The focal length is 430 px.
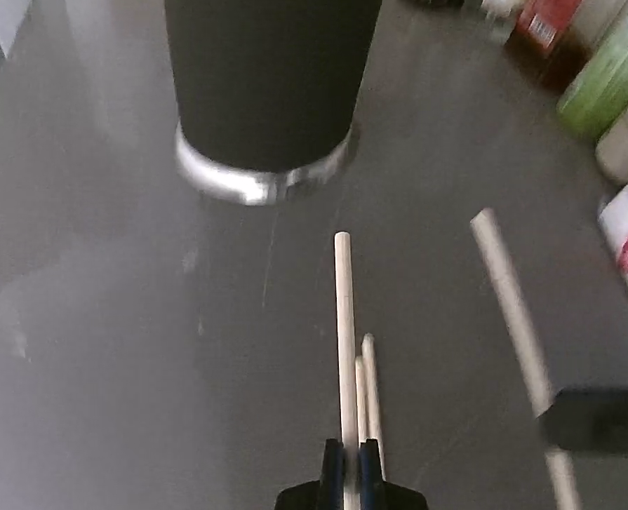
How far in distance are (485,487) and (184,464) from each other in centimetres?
14.6

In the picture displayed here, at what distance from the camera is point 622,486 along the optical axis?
177 millimetres

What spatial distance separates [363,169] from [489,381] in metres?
0.147

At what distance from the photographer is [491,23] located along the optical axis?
378 millimetres

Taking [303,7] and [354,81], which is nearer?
[303,7]

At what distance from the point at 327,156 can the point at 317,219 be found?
0.131 ft

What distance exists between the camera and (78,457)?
17.0 centimetres

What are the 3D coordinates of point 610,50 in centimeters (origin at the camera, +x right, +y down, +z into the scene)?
(22.2, -17.8, 25.8)

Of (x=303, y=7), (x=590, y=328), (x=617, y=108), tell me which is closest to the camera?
(x=303, y=7)

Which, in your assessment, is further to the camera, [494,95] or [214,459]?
[494,95]

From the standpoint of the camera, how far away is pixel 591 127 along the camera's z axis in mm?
307

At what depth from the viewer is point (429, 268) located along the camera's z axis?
0.775 feet

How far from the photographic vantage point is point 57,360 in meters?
0.193

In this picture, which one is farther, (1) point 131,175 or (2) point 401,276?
(1) point 131,175

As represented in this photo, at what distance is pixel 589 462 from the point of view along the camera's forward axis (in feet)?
0.604

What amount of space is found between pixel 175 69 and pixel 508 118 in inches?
9.93

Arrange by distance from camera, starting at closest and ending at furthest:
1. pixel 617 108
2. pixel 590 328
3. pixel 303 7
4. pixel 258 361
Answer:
pixel 303 7, pixel 258 361, pixel 590 328, pixel 617 108

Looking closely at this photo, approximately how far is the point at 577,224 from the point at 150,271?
0.278 metres

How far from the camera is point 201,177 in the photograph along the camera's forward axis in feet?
0.821

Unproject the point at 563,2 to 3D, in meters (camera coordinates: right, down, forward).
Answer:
(0.200, -0.233, 0.283)

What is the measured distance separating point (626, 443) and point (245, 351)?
16.7 cm

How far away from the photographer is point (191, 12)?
16.1 cm

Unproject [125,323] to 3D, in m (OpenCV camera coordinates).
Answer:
(-0.097, 0.031, 0.206)
